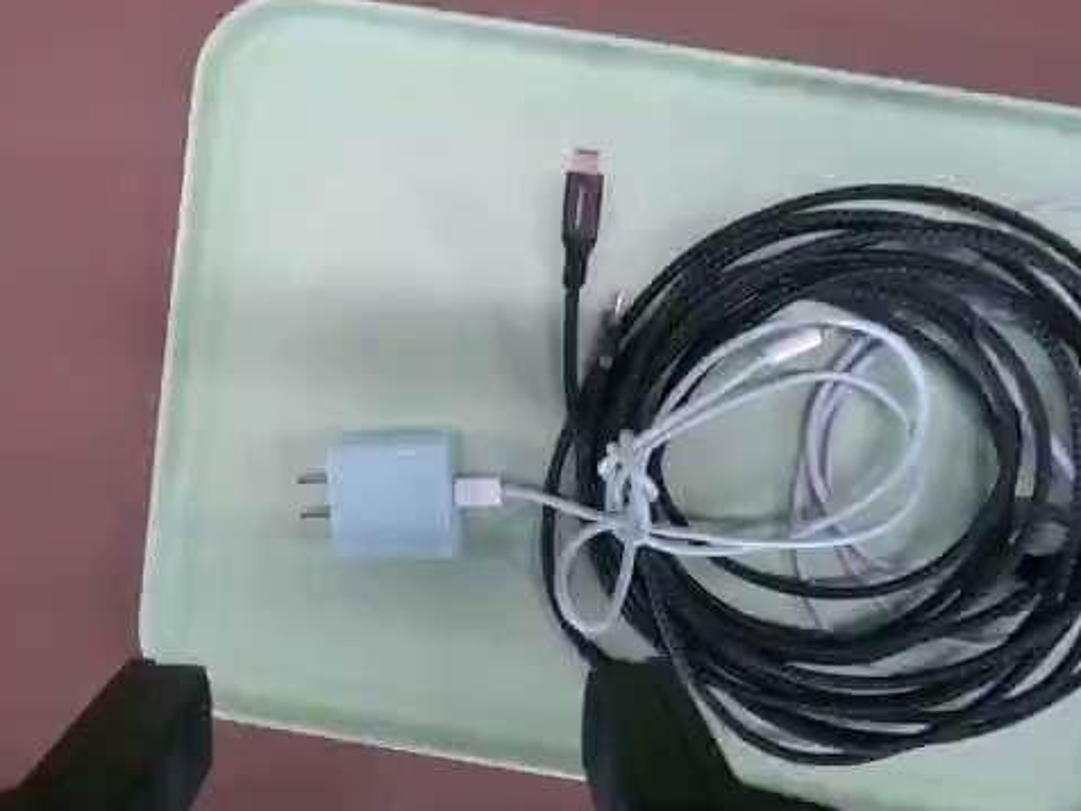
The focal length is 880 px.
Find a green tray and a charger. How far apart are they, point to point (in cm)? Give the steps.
Green tray: at (337, 189), depth ≈ 31.4 cm
Charger: at (391, 496), depth ≈ 31.5 cm
Gap in the image plane ≈ 11.1 cm
Depth gap = 31.5 − 31.4 = 0.1 cm
Total distance = √(gap in the image plane² + depth gap²) = √(11.1² + 0.1²) = 11.1 cm
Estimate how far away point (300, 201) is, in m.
0.315
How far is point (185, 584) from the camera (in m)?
0.337
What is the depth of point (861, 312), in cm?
30.7
